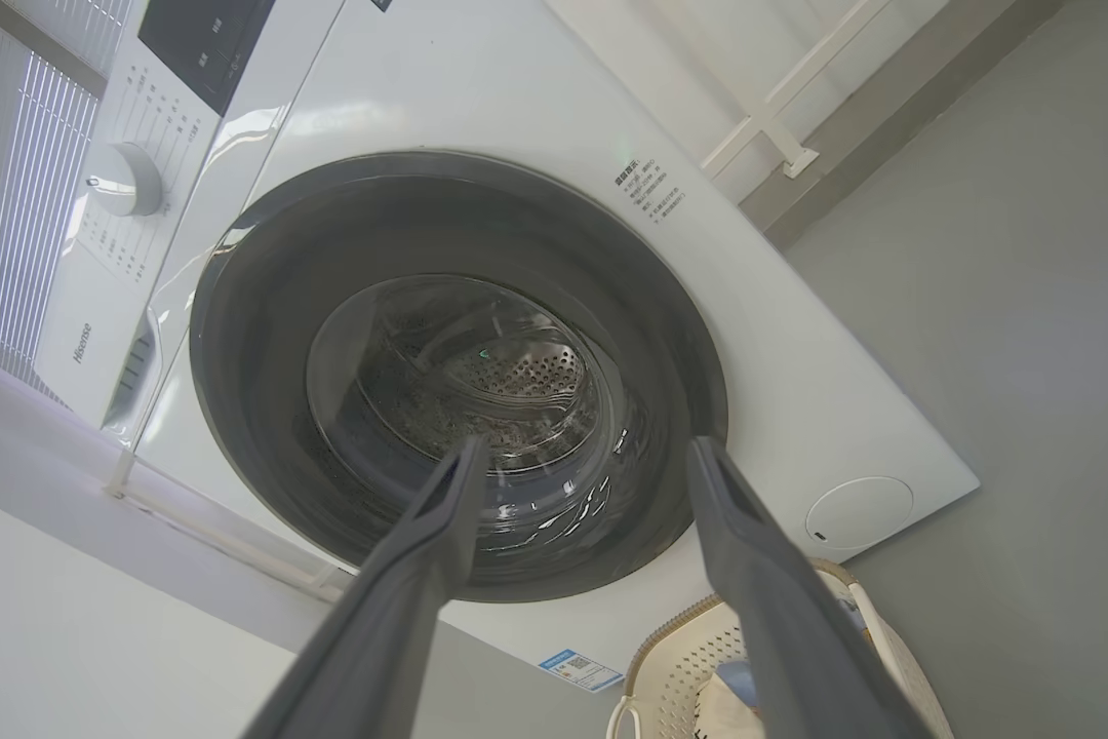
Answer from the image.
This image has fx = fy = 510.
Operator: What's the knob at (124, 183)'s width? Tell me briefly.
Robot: Maybe 58 millimeters.
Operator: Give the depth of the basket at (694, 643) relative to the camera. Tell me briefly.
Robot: Somewhere near 574 millimeters.
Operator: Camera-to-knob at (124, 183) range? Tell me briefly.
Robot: About 372 millimeters.
